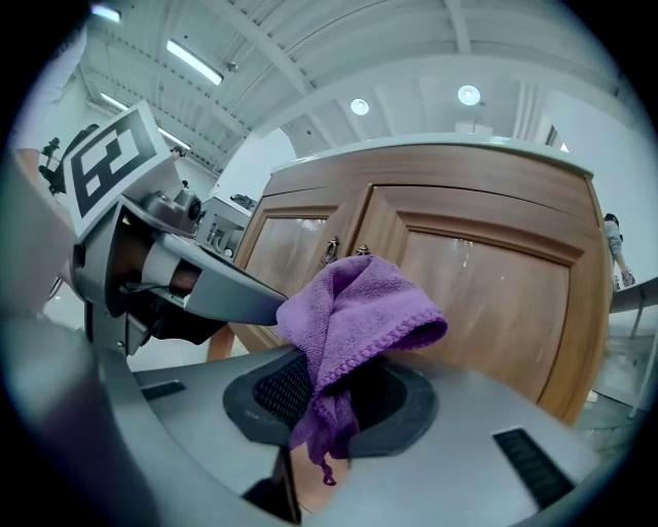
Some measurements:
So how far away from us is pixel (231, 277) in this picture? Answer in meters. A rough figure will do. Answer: 0.08 meters.
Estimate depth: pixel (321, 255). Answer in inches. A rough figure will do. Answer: 7 inches.
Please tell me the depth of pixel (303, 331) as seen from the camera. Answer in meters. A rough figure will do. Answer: 0.09 meters.
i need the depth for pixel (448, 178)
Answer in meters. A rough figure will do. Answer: 0.13 meters.
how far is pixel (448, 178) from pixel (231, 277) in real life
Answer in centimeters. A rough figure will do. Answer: 21 centimeters.
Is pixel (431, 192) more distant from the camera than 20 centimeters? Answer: No.
